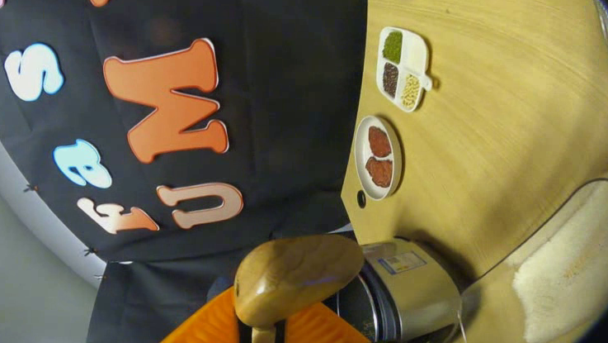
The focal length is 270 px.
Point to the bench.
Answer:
(511, 83)

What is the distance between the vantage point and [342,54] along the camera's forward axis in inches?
25.13

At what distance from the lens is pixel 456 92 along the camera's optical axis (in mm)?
334

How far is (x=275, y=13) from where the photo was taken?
0.519m

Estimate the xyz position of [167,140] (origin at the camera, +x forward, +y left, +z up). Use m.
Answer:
(0.676, 0.388, 0.099)

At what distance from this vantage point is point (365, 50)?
635 millimetres

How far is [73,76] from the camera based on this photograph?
17.85 inches

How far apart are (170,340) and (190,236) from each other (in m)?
1.021

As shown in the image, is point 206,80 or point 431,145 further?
point 206,80

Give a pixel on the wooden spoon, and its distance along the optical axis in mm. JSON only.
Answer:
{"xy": [297, 278], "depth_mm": 81}

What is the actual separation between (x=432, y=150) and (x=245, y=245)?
93.6 centimetres

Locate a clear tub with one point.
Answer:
(562,273)

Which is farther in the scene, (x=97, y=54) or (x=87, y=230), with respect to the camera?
(x=87, y=230)

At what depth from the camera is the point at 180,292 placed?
3.712 feet

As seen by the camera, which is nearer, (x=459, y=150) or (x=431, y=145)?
(x=459, y=150)

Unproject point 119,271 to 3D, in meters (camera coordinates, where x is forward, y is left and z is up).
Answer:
(1.107, 0.993, -0.656)

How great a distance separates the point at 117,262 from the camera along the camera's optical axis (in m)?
1.020

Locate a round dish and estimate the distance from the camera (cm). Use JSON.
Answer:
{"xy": [378, 156], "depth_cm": 61.7}

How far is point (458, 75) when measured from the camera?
0.318m

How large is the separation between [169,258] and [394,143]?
3.582ft

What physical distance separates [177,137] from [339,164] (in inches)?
21.35
